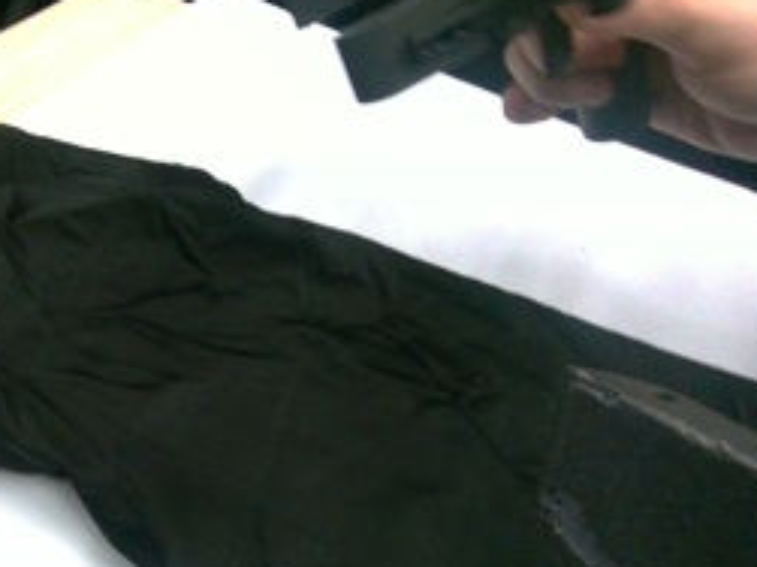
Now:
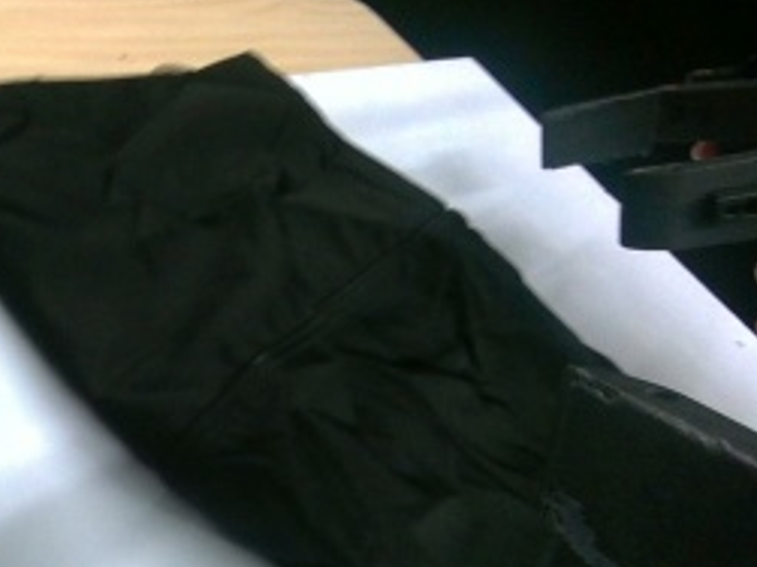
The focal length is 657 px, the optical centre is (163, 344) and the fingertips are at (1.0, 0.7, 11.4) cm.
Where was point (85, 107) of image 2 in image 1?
out of view
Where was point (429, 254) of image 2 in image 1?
[138, 209]
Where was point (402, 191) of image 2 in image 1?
[114, 167]
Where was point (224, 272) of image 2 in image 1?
out of view
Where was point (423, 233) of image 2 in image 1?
[127, 197]
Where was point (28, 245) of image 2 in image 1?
out of view
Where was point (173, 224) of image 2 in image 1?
out of view
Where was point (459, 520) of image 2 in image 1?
[191, 394]
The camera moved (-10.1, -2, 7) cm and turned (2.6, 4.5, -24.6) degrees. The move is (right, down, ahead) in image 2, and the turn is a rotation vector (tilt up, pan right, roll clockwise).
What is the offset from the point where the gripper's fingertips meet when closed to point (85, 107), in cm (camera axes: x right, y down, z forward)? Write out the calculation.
Match in image 1: out of view, so can't triangulate
Estimated depth ≈ 20.4 cm
Right of the camera = (x - centre x) * depth / focal length = (85 - 163) * 20.4 / 657 = -2.4 cm
Down from the camera = (y - centre y) * depth / focal length = (107 - 344) * 20.4 / 657 = -7.4 cm
Offset = (right, down, depth) - fingertips = (-2.4, -7.4, 20.4) - (1.0, 0.7, 11.4) = (-3.4, -8.1, 9.0) cm
Would the fingertips close on that exact spot? no
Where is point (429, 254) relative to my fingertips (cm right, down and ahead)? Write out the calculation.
Match in image 1: (138, 209)
Lens distortion: small
Without the rotation = (138, 209) rotated by (-2.6, -4.5, 24.6) degrees = (140, 230)
Shift in x = 140 - 429 = -289 px
Pixels from centre = 140 - 163 = -23 px
Depth = (focal length * move right - pixels from centre * move ahead) / shift = (657 * (-10.1) - (-23) * 7) / (-289) = (-6635.7 - (-161)) / (-289) = -6474.7 / (-289) = 22.4 cm
Right of the camera = (x - centre x) * depth / focal length = (429 - 163) * 22.4 / 657 = 9.1 cm
Down from the camera = (y - centre y) * depth / focal length = (254 - 344) * 22.4 / 657 = -3.1 cm
Offset = (right, down, depth) - fingertips = (9.1, -3.1, 22.4) - (1.0, 0.7, 11.4) = (8.1, -3.8, 11.0) cm
Would the fingertips close on that exact spot? no
